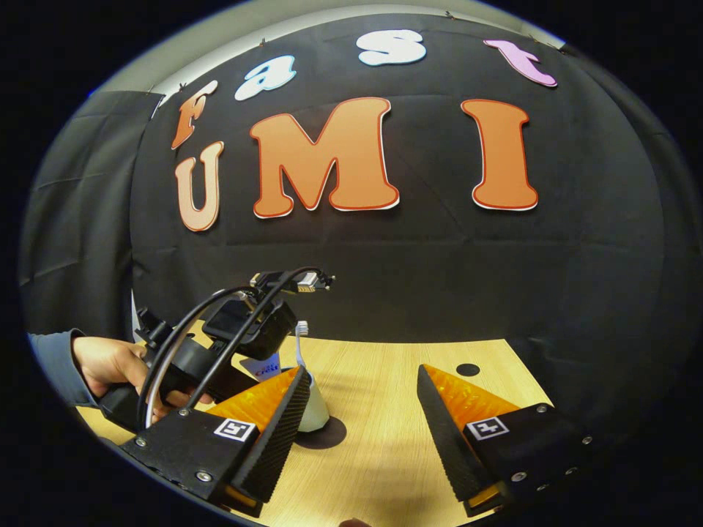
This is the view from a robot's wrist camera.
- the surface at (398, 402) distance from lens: 35.3 cm
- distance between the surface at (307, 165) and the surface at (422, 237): 31.3 cm
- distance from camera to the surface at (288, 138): 47.7 cm
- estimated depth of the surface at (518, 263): 41.9 cm
